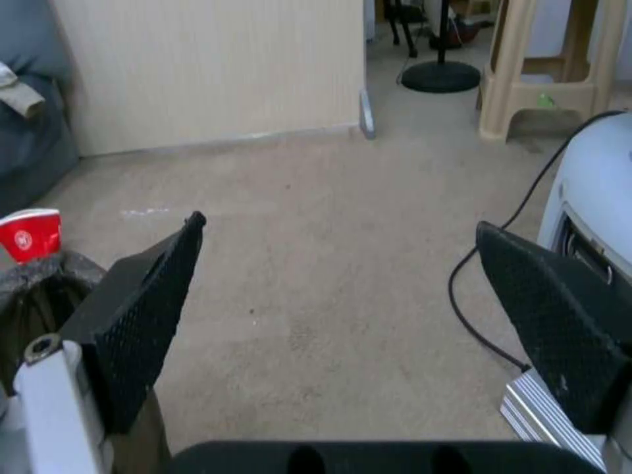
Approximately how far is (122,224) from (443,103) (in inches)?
51.39

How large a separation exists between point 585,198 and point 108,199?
1244 mm

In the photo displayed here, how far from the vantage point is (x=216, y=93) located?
1.251 metres

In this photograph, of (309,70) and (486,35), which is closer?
(309,70)

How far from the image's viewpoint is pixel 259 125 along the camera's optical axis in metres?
1.306

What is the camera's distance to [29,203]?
1.071 m

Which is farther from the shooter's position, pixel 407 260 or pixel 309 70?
pixel 309 70

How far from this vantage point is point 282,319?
631 millimetres

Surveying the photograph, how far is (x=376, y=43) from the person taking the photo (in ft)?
8.304

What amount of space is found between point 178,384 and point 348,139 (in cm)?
90.1

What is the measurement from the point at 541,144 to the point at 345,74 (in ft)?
2.318

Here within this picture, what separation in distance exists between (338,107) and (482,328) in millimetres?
906

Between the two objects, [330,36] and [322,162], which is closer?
[322,162]

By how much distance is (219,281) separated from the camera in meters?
0.730

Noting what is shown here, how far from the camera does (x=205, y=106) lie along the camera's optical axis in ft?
4.166

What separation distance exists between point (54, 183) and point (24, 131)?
0.196m

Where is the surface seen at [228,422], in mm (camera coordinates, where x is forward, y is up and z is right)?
(495, -215, -138)

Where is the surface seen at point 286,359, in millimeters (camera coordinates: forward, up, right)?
(565, -162, -56)

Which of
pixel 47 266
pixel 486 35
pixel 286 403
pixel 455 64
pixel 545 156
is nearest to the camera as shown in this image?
pixel 47 266

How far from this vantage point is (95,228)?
94.2 centimetres

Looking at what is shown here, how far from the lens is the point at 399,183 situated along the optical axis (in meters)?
0.967

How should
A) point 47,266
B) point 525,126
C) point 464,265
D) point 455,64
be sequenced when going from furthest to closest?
point 455,64 → point 525,126 → point 464,265 → point 47,266

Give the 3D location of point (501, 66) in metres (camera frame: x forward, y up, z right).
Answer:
(1.055, 0.419, 0.603)
